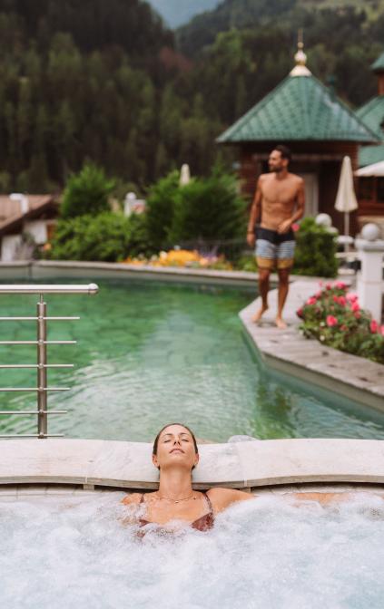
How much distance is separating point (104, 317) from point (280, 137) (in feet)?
40.5

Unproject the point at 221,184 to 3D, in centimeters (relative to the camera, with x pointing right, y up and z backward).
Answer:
(65, 268, -1720)

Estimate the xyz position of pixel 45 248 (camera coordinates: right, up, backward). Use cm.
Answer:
(-382, 146, -2019)

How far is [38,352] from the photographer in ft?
16.6

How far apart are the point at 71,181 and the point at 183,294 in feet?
23.1

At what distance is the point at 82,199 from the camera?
2002cm

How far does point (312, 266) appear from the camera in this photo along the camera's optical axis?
14.7m

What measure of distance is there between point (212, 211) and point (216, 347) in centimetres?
832

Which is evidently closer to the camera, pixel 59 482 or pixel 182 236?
pixel 59 482

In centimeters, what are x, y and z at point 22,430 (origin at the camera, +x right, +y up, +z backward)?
(-139, -104, -632)

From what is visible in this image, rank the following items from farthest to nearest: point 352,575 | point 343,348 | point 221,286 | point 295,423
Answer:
point 221,286 → point 343,348 → point 295,423 → point 352,575

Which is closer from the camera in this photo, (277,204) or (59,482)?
(59,482)

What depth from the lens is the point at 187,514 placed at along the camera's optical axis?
4.19 metres

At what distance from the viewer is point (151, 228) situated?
1827 cm

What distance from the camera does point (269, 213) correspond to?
907 cm

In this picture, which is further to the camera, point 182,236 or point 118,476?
point 182,236

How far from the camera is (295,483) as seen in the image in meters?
4.33

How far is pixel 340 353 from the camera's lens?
792 centimetres

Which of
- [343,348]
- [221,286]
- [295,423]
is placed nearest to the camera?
[295,423]

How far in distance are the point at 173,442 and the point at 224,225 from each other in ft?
44.1

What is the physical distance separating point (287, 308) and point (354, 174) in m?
13.3

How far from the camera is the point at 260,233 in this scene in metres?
9.24

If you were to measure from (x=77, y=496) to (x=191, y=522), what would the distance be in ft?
2.08
